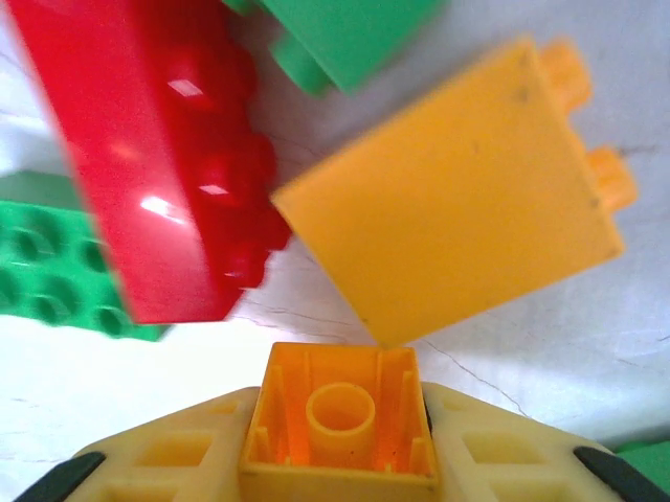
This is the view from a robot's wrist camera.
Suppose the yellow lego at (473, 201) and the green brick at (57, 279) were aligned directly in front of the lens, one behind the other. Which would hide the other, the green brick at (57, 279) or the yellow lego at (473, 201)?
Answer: The yellow lego
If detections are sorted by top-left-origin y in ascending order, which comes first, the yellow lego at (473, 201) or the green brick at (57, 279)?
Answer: The yellow lego
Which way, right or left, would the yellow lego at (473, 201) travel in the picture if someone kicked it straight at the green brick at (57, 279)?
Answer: Left
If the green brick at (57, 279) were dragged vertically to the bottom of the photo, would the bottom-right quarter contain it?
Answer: No
